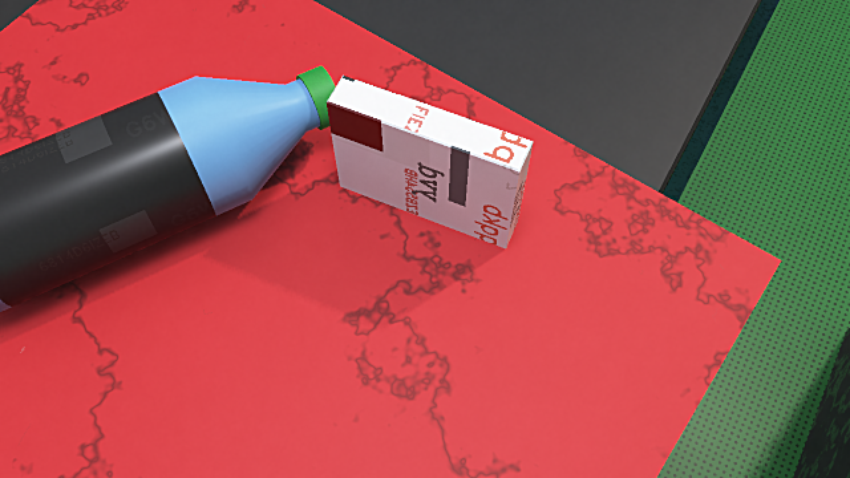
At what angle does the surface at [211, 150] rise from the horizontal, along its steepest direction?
Roughly 41 degrees
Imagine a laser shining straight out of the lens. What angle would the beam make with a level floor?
Roughly 62 degrees
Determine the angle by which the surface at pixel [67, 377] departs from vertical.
Roughly 90 degrees
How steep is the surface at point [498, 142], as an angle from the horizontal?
Roughly 0 degrees
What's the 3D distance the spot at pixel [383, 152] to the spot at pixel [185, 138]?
Roughly 4 in
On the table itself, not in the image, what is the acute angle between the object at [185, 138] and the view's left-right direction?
Roughly 29 degrees
